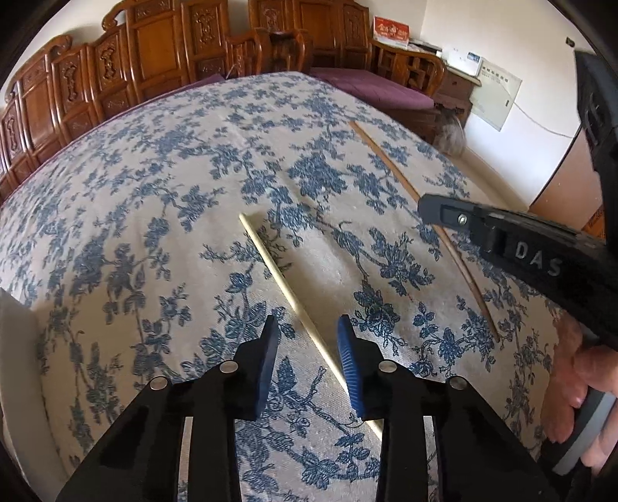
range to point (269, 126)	27 centimeters.
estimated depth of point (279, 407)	11 centimeters.
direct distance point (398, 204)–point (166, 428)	22 centimeters.
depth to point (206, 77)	78 centimeters.
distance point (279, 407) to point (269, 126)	30 centimeters.
